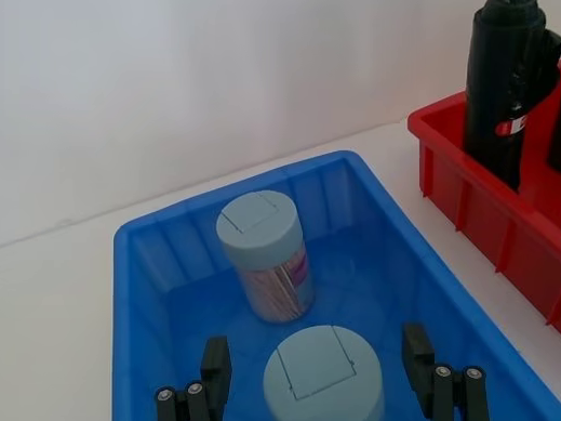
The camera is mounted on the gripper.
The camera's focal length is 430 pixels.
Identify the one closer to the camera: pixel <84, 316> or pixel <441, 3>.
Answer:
Pixel <84, 316>.
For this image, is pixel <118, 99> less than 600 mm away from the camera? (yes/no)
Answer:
Yes.
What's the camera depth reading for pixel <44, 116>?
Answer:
About 344 mm.
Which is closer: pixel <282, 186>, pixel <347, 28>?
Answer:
Pixel <282, 186>.
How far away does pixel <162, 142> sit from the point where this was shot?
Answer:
About 386 mm.
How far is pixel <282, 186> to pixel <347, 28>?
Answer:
About 171 mm.
